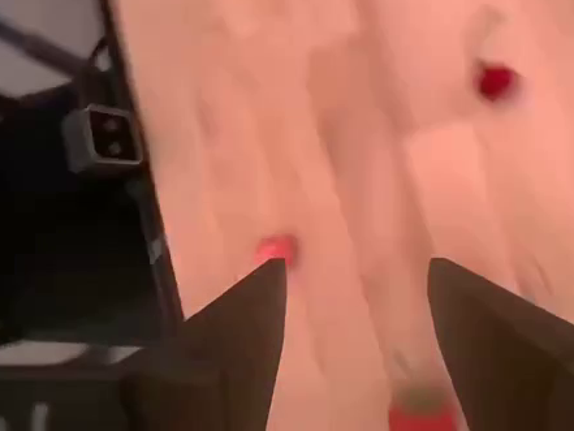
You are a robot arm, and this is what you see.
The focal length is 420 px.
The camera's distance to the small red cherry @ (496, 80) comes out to 24.0 centimetres.
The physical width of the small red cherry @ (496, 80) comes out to 2.2 centimetres.
